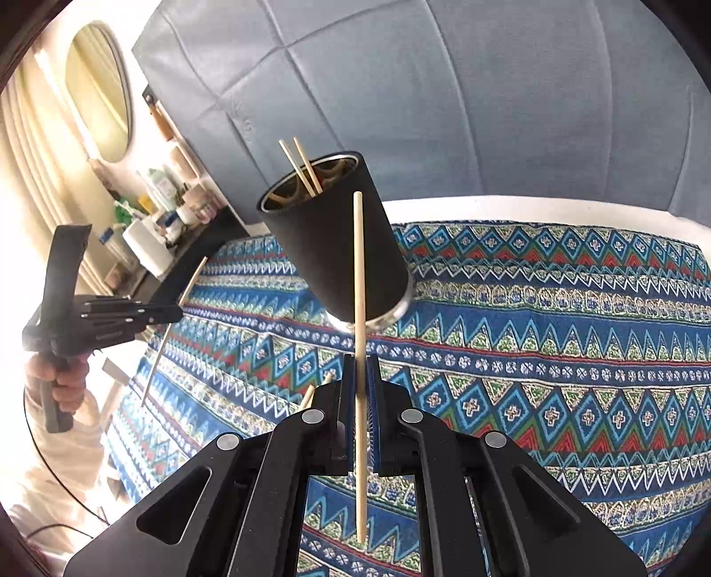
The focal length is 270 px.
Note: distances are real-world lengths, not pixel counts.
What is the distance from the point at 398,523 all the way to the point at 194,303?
534 mm

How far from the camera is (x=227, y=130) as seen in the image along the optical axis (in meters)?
0.428

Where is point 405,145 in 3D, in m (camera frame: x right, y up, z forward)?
(0.072, 0.216, 0.347)

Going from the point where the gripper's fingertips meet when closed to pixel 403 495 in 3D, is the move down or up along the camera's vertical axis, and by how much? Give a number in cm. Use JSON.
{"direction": "down", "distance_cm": 12.6}

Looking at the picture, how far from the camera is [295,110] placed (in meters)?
0.353

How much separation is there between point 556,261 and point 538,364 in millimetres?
137

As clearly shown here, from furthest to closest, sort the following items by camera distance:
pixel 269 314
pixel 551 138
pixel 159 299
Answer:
pixel 159 299 → pixel 269 314 → pixel 551 138

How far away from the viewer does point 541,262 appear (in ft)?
0.859

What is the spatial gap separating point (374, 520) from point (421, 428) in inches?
7.00

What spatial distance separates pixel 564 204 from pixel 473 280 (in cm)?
20.5

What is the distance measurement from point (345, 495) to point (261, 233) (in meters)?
0.592

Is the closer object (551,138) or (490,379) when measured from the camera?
(490,379)

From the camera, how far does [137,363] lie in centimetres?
45.6

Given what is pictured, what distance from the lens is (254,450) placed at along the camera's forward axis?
0.064 metres

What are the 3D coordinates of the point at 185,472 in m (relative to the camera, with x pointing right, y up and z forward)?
(-0.041, -0.043, 0.047)

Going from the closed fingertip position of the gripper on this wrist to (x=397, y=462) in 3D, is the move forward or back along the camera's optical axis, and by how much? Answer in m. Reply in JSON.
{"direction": "back", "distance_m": 0.067}

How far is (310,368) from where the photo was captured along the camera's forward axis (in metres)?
0.295

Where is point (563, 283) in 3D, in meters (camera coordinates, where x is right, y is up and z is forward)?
(0.224, 0.013, 0.232)

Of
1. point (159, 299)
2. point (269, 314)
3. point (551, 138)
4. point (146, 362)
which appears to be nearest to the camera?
point (551, 138)

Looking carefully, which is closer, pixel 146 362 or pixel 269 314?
pixel 269 314

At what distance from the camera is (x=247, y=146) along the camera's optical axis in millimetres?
449

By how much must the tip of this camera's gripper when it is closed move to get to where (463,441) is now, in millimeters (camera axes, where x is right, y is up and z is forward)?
(30, -6, -62)

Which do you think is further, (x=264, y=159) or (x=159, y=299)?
(x=159, y=299)

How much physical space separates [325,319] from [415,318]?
0.114 metres

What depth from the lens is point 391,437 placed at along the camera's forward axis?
7.0 cm

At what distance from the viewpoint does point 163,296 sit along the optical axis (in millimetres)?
513

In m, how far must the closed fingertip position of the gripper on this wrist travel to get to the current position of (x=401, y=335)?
0.159
